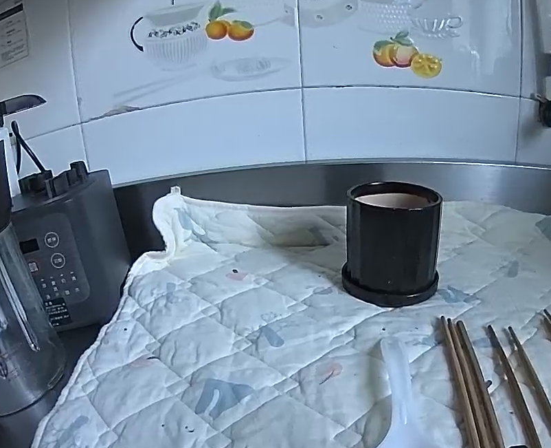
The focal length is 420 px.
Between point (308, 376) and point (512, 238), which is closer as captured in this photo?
point (308, 376)

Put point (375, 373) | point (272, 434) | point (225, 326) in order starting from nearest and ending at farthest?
point (272, 434) → point (375, 373) → point (225, 326)

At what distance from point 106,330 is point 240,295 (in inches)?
6.37

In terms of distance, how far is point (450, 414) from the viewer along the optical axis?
28.2 cm

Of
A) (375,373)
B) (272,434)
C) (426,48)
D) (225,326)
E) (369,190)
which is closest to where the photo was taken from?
(272,434)

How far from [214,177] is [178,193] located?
0.181ft

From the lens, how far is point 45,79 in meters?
0.57

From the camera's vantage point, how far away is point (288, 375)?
0.35 metres

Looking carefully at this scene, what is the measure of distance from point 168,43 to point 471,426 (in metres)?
0.59

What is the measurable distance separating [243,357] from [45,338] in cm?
21.7

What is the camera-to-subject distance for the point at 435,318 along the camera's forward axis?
0.41m

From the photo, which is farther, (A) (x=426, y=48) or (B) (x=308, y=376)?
(A) (x=426, y=48)

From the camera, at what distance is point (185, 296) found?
0.50m

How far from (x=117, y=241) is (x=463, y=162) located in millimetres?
503

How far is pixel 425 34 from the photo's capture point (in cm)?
54.8

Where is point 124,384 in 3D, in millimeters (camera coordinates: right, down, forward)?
(-143, 140, 353)

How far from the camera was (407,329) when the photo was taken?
39.5 cm

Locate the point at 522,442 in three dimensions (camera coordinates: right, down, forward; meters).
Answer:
(0.183, 0.153, 0.242)

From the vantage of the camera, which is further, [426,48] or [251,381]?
[426,48]

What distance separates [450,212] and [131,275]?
0.47m

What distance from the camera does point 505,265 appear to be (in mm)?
508

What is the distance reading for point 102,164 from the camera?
0.62 m

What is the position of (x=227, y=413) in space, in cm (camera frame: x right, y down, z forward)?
(-4.0, 14.8, 31.0)
